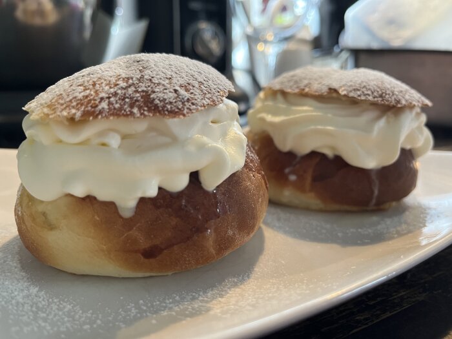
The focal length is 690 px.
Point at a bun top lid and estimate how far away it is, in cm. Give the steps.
Location: (134, 90)
Edges: (24, 108), (227, 81)
Span in pixels = sqrt((227 - 24)^2 + (108 - 81)^2) = 205 px
Actual span ≈ 7.3 cm
Depth = focal length * actual span / span in pixels = 690 * 7.3 / 205 = 24.6 cm
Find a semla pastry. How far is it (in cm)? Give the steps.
Location: (137, 170)
Edges: (20, 186), (255, 155)
Span in pixels = sqrt((255 - 20)^2 + (186 - 155)^2) = 237 px
Actual span ≈ 8.5 cm
Depth = focal length * actual span / span in pixels = 690 * 8.5 / 237 = 24.7 cm
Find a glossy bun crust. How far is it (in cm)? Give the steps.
Location: (148, 228)
Edges: (22, 241), (265, 210)
Span in pixels = sqrt((265 - 22)^2 + (241 - 210)^2) = 245 px
Actual span ≈ 8.8 cm
Depth = focal length * actual span / span in pixels = 690 * 8.8 / 245 = 24.8 cm
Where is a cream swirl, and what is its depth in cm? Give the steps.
Location: (130, 155)
Edges: (19, 165), (246, 142)
Span in pixels = sqrt((246 - 19)^2 + (165 - 142)^2) = 228 px
Actual span ≈ 8.1 cm
Depth = focal length * actual span / span in pixels = 690 * 8.1 / 228 = 24.5 cm
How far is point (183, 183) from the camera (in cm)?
24.9
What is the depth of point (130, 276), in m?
0.249
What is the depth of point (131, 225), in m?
0.244
